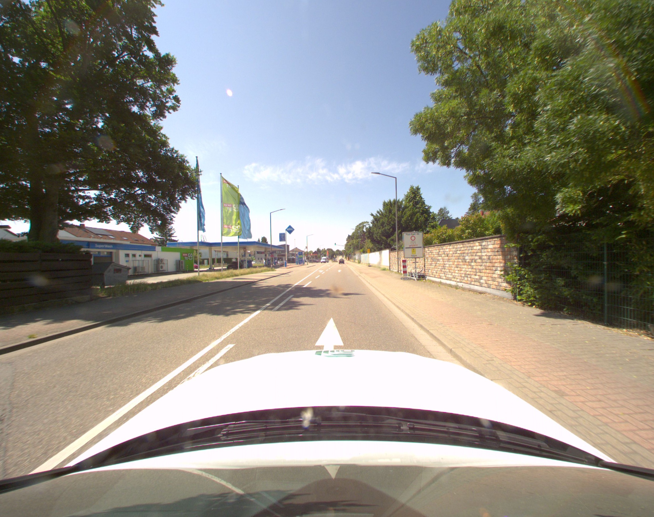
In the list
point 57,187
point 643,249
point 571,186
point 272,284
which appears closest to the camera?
point 571,186

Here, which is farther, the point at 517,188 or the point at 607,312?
the point at 607,312

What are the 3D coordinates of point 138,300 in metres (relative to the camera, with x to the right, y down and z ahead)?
(-7.86, 1.75, 9.96)

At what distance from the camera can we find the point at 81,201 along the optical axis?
14944 millimetres

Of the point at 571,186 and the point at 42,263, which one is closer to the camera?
the point at 571,186

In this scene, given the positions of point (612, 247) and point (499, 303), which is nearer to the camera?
point (612, 247)

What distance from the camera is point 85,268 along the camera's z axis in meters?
9.71

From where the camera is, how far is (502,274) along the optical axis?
7.86 meters

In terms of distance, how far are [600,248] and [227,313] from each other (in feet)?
31.7

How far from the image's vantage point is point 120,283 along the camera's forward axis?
13.6 meters

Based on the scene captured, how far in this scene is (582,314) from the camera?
5.36 meters

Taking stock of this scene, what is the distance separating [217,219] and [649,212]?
25.4 meters

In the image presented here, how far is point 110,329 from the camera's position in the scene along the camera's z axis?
5.83 meters

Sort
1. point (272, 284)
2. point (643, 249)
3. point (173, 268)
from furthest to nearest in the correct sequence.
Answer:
point (173, 268), point (272, 284), point (643, 249)

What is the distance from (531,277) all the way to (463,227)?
19.0 ft

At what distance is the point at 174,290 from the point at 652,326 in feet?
54.6

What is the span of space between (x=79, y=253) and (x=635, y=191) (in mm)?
15443

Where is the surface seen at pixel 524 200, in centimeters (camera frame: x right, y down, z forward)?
(398, -115, 506)

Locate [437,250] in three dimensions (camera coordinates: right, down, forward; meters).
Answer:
(5.71, -0.37, 13.24)

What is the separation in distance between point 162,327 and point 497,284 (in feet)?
32.3

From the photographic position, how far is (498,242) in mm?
8056

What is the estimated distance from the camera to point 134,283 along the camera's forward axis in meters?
13.9

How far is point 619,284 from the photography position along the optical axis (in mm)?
4519
